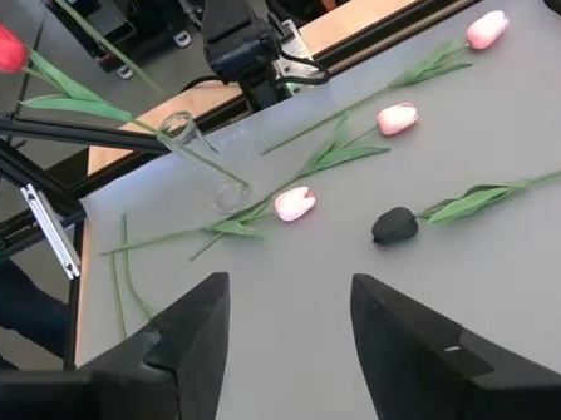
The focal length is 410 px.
Measured in 3D, the distance from pixel column 444, row 43 to pixel column 59, row 53 is 339 cm.
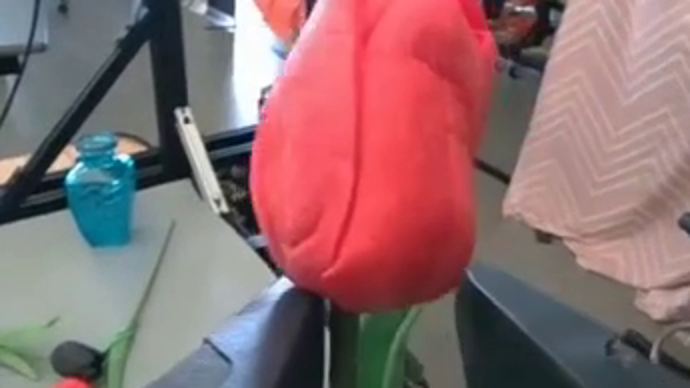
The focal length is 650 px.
Measured in 3D, the distance from pixel column 457, row 255 to pixel column 505, row 75 is 378 cm.
